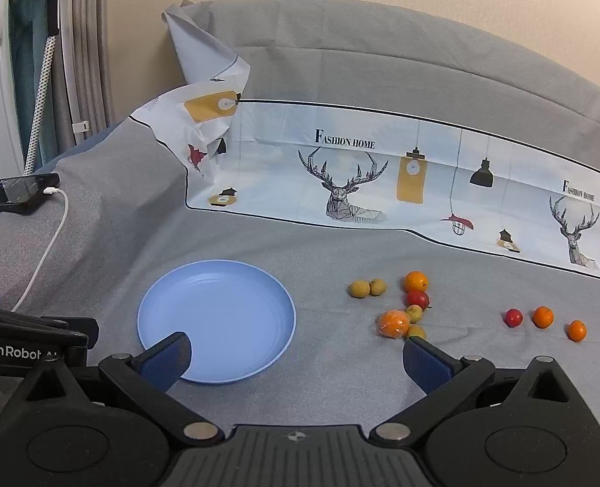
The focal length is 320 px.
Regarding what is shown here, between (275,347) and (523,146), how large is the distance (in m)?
0.68

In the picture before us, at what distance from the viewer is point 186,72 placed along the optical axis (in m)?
0.62

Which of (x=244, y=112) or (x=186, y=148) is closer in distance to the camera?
(x=186, y=148)

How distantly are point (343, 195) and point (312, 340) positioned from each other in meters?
0.37

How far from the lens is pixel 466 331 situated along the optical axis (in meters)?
0.42

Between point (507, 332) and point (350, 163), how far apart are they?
18.34 inches

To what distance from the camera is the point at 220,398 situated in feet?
1.04

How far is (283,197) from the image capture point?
671mm

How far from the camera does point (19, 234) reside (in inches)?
10.56

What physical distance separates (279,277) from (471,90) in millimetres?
559

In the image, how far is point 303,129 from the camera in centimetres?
67.4

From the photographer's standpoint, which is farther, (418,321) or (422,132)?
(422,132)

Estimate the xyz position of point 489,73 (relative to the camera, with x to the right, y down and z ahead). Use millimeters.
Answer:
(409, -376, 549)

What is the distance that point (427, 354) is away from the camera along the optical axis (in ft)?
0.35

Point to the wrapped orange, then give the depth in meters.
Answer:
(394,323), 0.401 meters

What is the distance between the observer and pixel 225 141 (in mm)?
703

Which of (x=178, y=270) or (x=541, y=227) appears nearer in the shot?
(x=178, y=270)

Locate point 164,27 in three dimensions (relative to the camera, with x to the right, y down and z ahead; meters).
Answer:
(-0.398, -0.647, 0.746)
